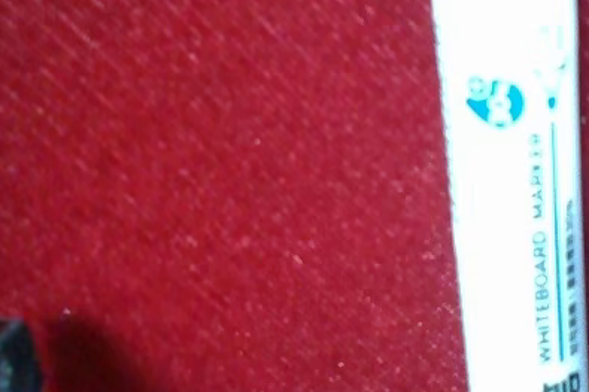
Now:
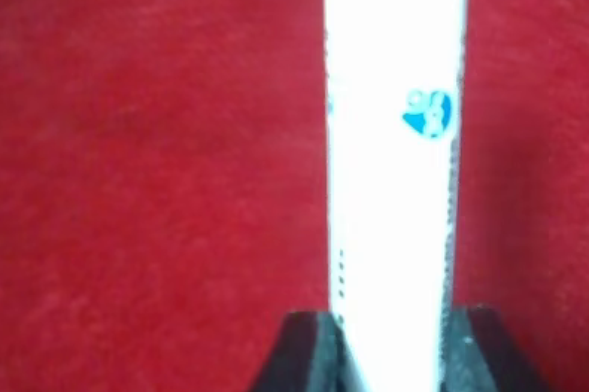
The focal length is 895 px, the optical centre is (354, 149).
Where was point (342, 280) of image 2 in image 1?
moved
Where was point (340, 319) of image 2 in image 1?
moved
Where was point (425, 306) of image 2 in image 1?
moved
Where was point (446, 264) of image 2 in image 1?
moved
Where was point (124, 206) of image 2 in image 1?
out of view
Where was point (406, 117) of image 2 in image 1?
moved
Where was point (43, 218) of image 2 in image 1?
out of view
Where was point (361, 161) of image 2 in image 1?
moved
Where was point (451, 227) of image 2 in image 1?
moved
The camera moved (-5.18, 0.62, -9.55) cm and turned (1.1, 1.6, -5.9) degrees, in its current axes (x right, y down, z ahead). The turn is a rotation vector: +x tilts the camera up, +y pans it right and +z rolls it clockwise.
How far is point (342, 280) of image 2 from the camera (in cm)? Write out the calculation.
Match in image 1: it moved, so can't triangulate
Depth: about 11.0 cm
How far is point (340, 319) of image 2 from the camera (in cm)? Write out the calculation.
Match in image 1: it moved, so can't triangulate
Depth: about 11.2 cm
